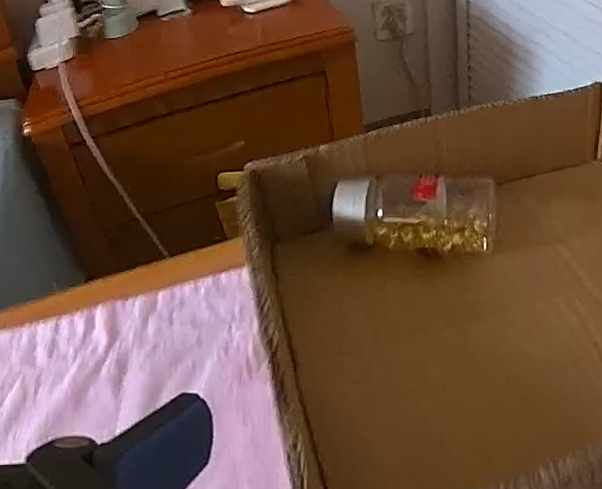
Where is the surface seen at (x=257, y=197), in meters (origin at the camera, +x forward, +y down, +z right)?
(0.384, -0.027, -0.026)

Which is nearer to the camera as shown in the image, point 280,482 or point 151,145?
point 280,482

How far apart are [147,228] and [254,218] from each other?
0.630 meters

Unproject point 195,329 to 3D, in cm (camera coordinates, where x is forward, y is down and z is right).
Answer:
(39.2, 5.0, -6.4)

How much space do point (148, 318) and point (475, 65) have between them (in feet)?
3.514

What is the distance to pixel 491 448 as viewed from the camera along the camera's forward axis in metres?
0.281

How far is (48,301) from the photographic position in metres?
0.438

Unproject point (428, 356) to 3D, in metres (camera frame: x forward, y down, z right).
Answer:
(0.329, 0.057, 0.064)

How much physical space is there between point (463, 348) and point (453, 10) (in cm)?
112.1

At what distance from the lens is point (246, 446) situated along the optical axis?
1.063 feet

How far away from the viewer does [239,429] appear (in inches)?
13.07

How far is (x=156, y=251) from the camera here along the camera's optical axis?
0.986 metres

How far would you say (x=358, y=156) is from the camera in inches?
15.56

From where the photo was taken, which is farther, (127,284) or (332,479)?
(127,284)

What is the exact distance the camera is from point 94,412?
357 mm

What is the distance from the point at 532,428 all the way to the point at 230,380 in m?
0.162

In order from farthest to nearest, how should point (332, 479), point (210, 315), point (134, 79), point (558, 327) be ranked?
point (134, 79), point (210, 315), point (558, 327), point (332, 479)

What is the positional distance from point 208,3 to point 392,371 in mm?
856

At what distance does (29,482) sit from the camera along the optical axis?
0.089m

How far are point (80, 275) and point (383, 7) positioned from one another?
2.560 ft

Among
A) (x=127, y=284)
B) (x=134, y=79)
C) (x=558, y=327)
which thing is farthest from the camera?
(x=134, y=79)

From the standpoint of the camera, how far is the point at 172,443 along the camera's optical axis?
0.122m

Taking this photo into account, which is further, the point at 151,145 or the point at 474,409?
the point at 151,145
